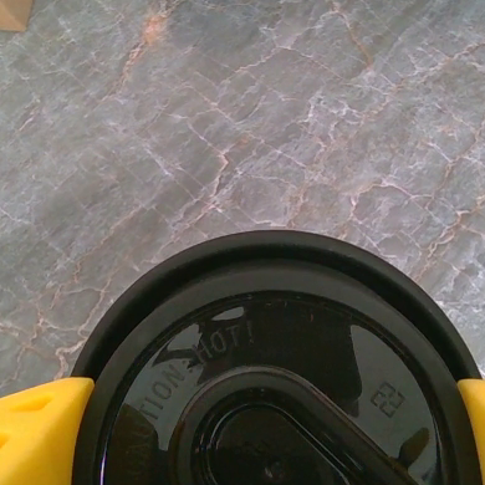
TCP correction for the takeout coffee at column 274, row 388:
right 0 millimeters; up 10 millimeters
